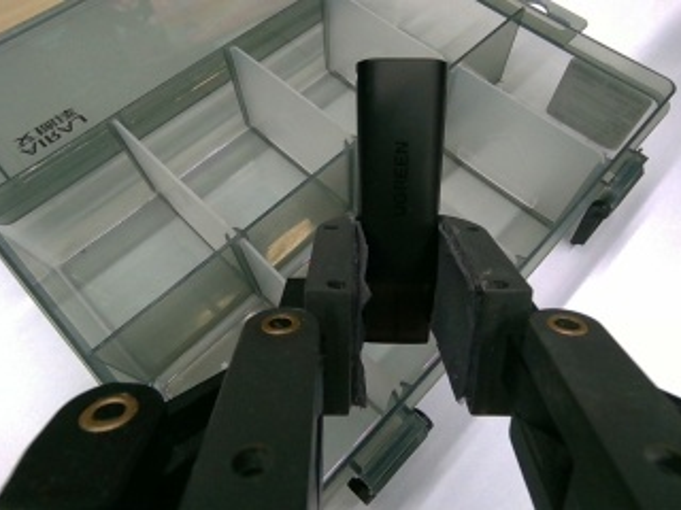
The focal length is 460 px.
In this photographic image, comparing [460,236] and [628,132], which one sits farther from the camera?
[628,132]

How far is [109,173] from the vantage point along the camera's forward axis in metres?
0.196

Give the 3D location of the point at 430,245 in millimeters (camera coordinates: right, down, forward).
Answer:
(19, -2, 94)

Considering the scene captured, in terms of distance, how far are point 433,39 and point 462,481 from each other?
0.200 meters

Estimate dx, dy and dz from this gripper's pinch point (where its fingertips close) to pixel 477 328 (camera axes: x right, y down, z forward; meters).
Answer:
(0.007, 0.010, -0.036)

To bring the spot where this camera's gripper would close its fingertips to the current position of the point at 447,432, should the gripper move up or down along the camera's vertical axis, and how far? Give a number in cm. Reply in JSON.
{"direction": "down", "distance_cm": 5.5}

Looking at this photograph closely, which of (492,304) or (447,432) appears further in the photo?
(447,432)

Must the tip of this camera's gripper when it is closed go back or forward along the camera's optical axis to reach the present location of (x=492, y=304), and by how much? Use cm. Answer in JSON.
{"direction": "back", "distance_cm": 3.8}

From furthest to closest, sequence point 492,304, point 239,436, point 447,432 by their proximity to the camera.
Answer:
point 447,432 > point 492,304 > point 239,436

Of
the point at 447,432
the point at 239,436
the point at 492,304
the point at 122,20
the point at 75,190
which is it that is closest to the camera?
the point at 239,436

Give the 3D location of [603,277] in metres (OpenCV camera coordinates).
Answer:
(0.099, 0.008, 0.167)

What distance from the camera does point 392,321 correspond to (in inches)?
3.87

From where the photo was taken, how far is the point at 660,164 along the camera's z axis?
190 mm

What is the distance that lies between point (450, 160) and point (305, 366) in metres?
0.150

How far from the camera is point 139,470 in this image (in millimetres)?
53

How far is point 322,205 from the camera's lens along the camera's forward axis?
16.0 cm

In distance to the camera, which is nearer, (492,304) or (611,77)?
(492,304)

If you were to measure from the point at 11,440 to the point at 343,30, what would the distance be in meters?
0.188

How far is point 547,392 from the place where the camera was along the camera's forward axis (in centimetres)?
6.3

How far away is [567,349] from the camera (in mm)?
64

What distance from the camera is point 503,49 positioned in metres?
0.186

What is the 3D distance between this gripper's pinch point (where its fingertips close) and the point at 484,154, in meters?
0.089

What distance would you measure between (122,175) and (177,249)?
0.045 metres

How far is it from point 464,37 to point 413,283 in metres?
0.182

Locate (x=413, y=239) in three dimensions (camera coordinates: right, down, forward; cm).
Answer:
(1.5, -0.3, 9.4)

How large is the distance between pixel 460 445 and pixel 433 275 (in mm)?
75

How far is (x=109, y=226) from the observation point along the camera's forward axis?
0.604ft
